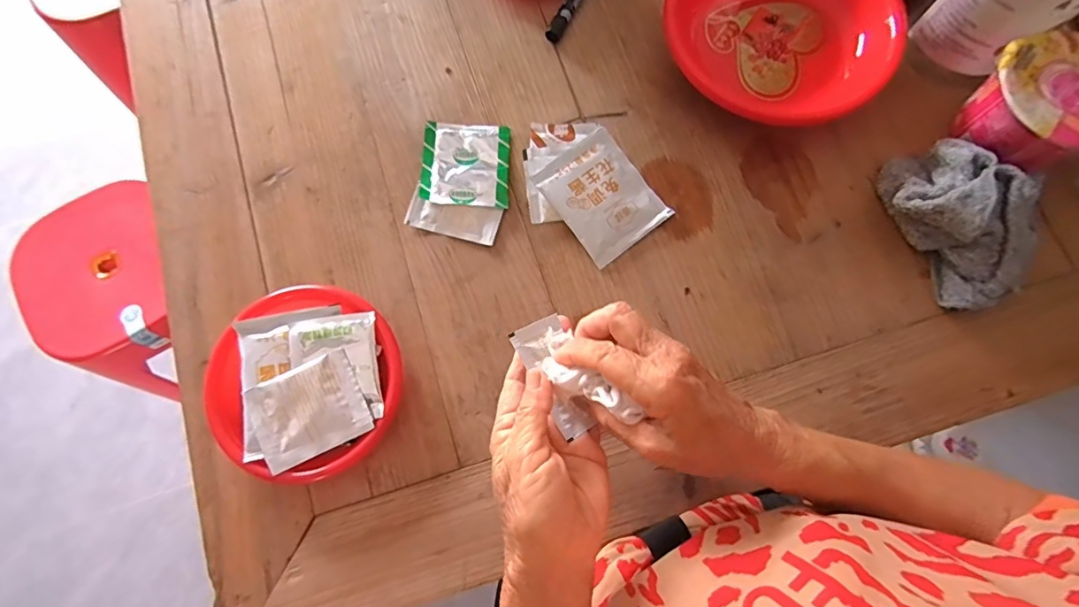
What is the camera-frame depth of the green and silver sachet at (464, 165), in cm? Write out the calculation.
Edges: (421, 165), (509, 165)
Actual size across the view ≈ 7.5 cm
Size in the image = 509 - 421 = 88 px
Focal length ≈ 500 px
Depth = focal length * actual size / size in the image = 500 * 7.5 / 88 = 42.6 cm
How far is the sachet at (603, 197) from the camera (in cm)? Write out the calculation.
Edges: (567, 150), (638, 242)
Actual size across the view ≈ 9.7 cm
Size in the image = sqrt((638 - 567)^2 + (242 - 150)^2) = 116 px
Depth = focal length * actual size / size in the image = 500 * 9.7 / 116 = 41.8 cm
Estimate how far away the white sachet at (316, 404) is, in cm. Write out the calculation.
Edges: (252, 432), (358, 382)
Actual size across the view ≈ 8.6 cm
Size in the image = sqrt((358 - 252)^2 + (432 - 382)^2) = 117 px
Depth = focal length * actual size / size in the image = 500 * 8.6 / 117 = 36.8 cm
